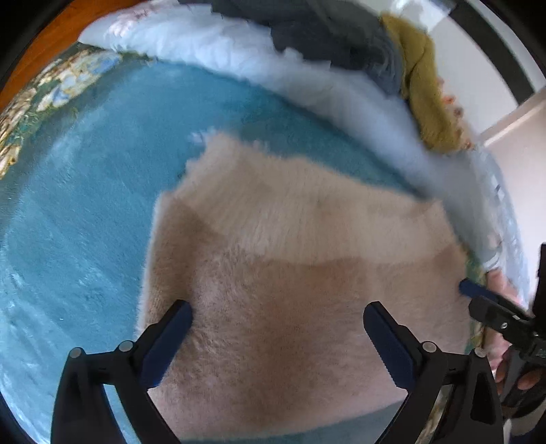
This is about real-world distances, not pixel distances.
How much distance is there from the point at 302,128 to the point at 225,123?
0.391 feet

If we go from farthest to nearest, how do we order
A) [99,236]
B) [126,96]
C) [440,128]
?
[440,128] → [126,96] → [99,236]

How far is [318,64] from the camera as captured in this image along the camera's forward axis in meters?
0.237

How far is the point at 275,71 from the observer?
22.1 cm

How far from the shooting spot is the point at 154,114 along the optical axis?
0.608 ft

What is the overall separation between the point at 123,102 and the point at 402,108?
1.492 feet

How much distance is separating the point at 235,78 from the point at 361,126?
201 mm

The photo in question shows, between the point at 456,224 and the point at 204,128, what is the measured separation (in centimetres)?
42.5

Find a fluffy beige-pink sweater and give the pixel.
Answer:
(290, 273)

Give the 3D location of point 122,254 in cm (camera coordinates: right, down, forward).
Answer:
(-12.9, 1.4, 14.0)

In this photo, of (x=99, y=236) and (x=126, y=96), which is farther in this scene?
(x=126, y=96)

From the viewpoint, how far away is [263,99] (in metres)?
0.249

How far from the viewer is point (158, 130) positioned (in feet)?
0.596

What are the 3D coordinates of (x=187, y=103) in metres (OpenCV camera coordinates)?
(-0.110, -0.165, 0.202)

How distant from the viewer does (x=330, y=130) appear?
29.6 centimetres

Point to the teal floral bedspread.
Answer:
[85,188]

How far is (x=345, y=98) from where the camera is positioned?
238 millimetres

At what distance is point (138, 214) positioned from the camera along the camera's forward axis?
6.06 inches
